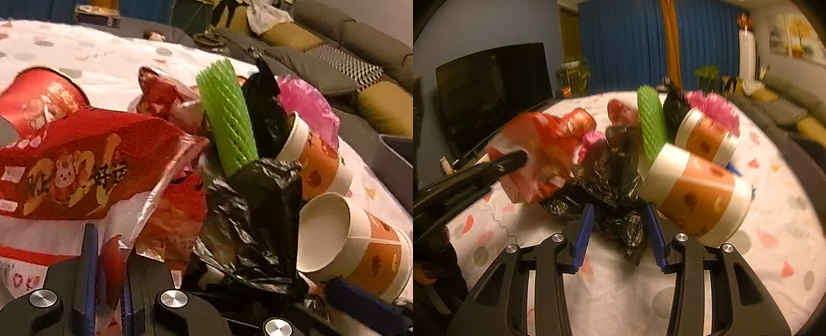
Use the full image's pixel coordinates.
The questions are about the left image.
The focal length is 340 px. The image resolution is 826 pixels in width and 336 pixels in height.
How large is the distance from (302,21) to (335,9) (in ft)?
1.155

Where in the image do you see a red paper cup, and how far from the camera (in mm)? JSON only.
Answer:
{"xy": [29, 114], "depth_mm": 212}

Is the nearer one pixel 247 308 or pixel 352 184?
pixel 247 308

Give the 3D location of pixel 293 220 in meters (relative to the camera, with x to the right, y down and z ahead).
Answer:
(0.050, 0.029, 0.185)

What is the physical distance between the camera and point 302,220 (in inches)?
8.37

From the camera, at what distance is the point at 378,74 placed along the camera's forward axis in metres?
1.929

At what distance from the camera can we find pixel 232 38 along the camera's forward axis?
242.8 centimetres

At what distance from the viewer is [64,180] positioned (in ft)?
0.422

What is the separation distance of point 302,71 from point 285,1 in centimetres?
161.4

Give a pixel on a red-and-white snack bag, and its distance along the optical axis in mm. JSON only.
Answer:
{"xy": [80, 186], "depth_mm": 124}

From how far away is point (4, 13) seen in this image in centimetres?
247.4

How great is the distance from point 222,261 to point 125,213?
0.079 meters

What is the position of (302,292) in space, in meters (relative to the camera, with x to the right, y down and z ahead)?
(0.058, 0.070, 0.179)

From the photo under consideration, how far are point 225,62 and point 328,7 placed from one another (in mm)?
2879

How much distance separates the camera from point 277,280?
6.92 inches

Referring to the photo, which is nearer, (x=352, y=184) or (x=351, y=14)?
(x=352, y=184)

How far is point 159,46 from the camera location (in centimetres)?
62.3

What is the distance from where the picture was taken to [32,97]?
0.734 feet
